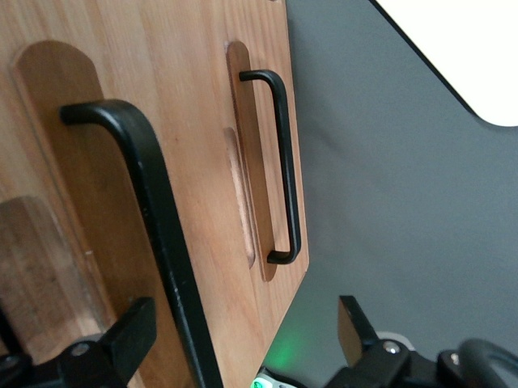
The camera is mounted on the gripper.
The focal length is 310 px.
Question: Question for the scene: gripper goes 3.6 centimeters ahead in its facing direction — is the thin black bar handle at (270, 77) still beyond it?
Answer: yes

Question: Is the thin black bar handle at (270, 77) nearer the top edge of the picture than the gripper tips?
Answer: yes

